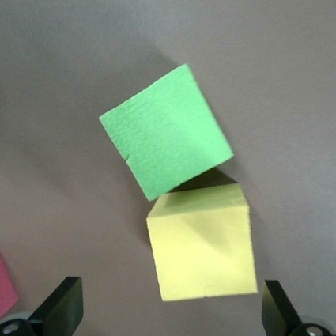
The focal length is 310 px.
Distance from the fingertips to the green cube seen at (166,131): 9 centimetres.
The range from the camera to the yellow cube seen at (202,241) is 19 centimetres.
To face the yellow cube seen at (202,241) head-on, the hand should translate 2 centimetres right and 2 centimetres up.
